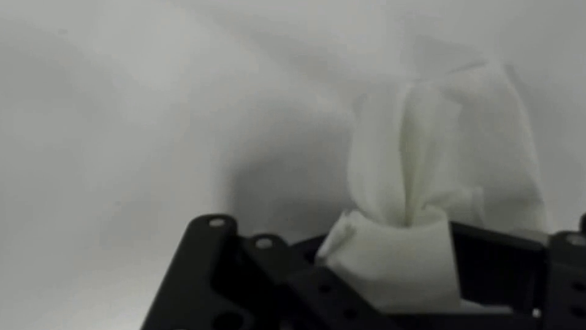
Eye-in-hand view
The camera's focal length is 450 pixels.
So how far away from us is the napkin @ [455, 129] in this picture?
14.7 centimetres
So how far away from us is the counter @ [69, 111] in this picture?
15.5 centimetres
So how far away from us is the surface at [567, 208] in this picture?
15.0 centimetres
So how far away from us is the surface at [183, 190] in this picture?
15.6 centimetres
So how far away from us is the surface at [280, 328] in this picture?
10.3 centimetres
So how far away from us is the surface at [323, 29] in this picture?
14.7 centimetres
